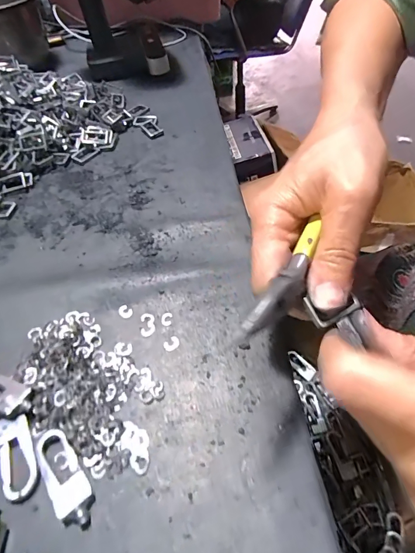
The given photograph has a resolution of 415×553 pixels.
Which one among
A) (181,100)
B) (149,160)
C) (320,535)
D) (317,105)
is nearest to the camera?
(320,535)

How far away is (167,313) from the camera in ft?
0.764

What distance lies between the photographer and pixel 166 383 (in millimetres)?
207

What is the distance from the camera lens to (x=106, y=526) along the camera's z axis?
0.175 metres

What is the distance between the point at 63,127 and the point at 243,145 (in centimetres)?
59.4

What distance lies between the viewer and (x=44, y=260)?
0.874 feet

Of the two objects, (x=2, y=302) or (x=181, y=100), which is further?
(x=181, y=100)

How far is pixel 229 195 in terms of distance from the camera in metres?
0.296

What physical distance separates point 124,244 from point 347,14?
0.274m

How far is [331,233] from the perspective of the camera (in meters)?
0.162

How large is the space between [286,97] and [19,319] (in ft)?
6.343

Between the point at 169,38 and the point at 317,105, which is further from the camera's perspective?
the point at 317,105

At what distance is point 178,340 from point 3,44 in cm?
47.6

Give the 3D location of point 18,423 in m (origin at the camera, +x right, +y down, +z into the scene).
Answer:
(-0.094, 0.070, 0.199)

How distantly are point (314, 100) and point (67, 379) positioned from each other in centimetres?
185.2

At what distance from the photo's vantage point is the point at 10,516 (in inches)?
7.01

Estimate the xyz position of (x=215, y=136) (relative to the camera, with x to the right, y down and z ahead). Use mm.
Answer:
(9, -152, 353)

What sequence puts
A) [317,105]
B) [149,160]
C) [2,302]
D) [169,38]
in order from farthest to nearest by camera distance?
[317,105], [169,38], [149,160], [2,302]

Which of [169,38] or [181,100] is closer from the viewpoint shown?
[181,100]

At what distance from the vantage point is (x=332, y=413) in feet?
1.188

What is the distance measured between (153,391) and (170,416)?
1.6cm

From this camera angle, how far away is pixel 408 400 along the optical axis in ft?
0.404

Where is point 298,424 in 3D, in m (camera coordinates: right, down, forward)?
(0.048, 0.073, 0.192)
